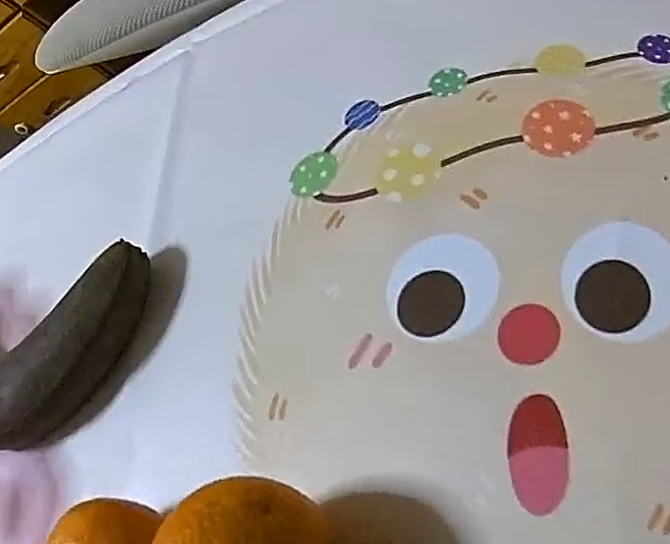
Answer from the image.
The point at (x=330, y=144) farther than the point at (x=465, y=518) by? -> 7.4 cm.
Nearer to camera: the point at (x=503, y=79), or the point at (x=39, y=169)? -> The point at (x=503, y=79).
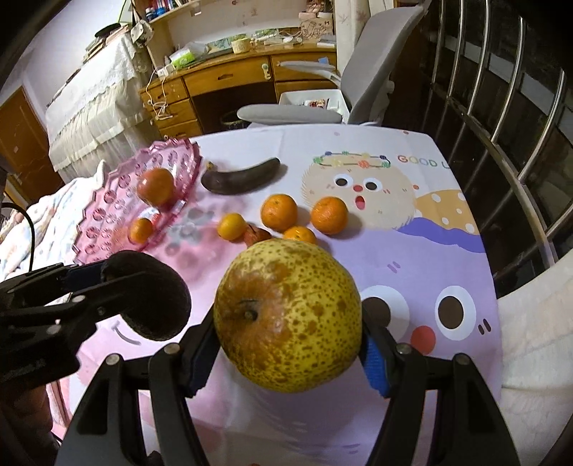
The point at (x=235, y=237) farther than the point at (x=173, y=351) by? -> 20.0 cm.
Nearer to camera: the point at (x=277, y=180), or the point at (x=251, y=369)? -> The point at (x=251, y=369).
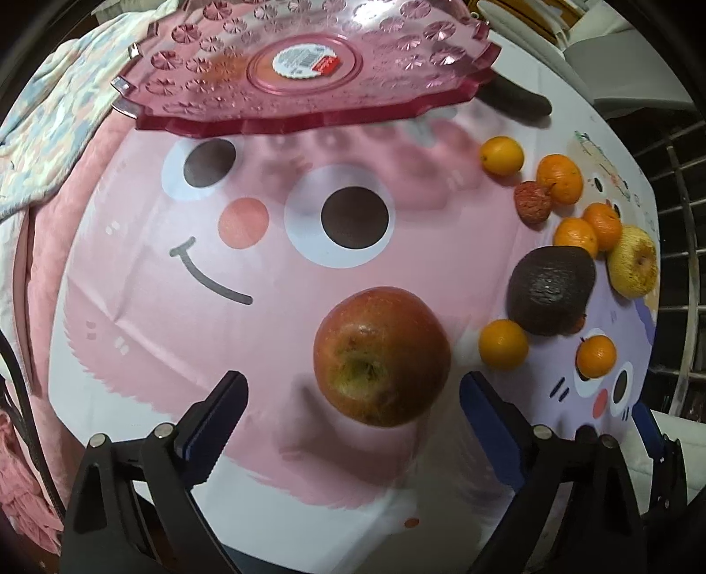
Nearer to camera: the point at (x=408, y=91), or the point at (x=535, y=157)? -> The point at (x=408, y=91).
